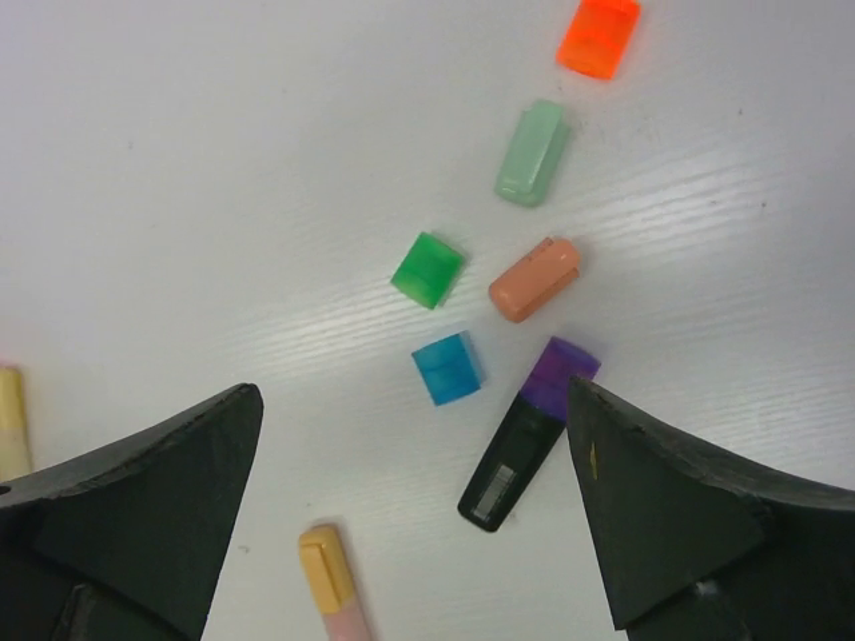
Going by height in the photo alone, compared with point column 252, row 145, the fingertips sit lower.
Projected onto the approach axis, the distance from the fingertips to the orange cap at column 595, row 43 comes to 16 centimeters.
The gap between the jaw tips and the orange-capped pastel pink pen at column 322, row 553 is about 19 centimeters.
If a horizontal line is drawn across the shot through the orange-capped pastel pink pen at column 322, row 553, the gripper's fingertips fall above it.
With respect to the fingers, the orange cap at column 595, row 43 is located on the right.
